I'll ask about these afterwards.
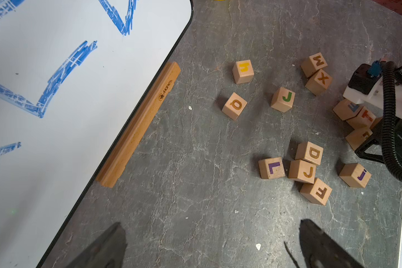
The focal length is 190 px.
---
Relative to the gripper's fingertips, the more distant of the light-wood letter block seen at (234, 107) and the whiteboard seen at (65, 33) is the light-wood letter block.
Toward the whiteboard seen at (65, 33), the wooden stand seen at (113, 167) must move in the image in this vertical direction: up.
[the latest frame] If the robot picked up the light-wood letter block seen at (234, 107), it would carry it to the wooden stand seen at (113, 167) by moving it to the left in the frame.
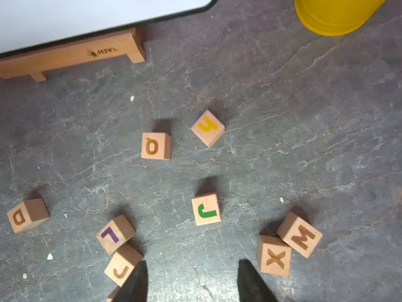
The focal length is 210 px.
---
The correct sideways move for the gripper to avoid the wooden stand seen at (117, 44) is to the right.
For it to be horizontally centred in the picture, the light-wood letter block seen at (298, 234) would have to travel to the left.
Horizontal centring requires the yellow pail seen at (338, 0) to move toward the left.
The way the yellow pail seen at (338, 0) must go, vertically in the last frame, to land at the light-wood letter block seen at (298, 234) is down.
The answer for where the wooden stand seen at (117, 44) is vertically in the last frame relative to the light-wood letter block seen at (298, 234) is up.
